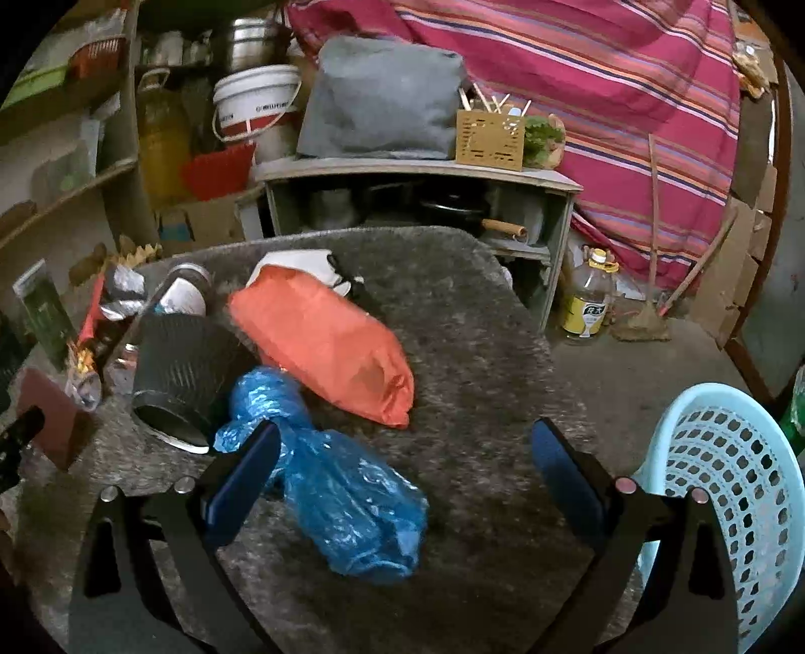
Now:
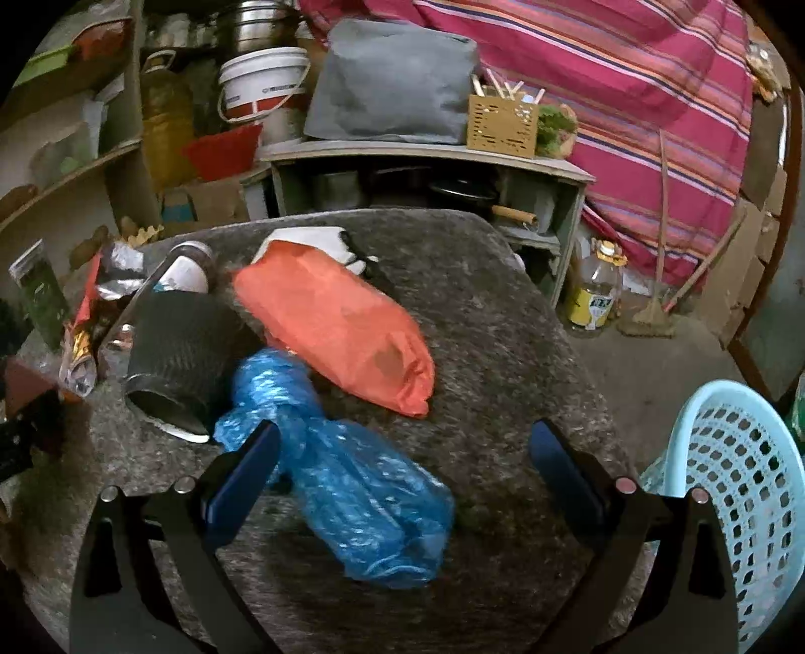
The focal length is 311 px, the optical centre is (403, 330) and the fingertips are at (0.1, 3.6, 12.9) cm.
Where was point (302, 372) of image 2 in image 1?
[293, 387]
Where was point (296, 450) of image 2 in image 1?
[286, 457]
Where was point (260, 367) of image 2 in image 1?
[255, 383]
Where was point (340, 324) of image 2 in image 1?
[328, 342]
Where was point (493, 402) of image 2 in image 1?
[472, 412]
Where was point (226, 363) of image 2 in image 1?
[224, 380]
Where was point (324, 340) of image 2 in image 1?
[313, 357]
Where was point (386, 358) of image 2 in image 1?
[369, 374]
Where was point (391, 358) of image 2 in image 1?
[374, 374]
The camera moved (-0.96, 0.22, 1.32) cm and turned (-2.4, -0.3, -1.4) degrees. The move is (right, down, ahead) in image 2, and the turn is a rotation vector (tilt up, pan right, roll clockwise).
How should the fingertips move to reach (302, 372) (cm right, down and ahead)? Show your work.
Match in image 1: (293, 387)
Lens distortion: small
With the camera's turn undone = (293, 387) rotated by (2.4, 0.3, 1.4) degrees = (294, 371)
Shift in x = 294 − 302 = -8 px, too small to triangulate
Estimated depth ≈ 14.3 cm
Right of the camera ≈ -4.9 cm
Down from the camera ≈ 2.0 cm
From the fingertips = (right, down, depth) − fingertips = (-4.9, 2.0, 14.3) − (0.1, 3.6, 12.9) = (-5.0, -1.6, 1.4) cm
Would closing now pinch that exact spot? no
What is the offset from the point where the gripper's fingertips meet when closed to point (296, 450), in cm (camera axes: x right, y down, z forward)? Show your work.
Match in image 1: (286, 457)
Lens distortion: too large to triangulate
Estimated depth ≈ 11.1 cm
Right of the camera ≈ -4.3 cm
Down from the camera ≈ 4.7 cm
From the fingertips = (right, down, depth) − fingertips = (-4.3, 4.7, 11.1) − (0.1, 3.6, 12.9) = (-4.4, 1.1, -1.8) cm
Would closing now pinch that exact spot? maybe
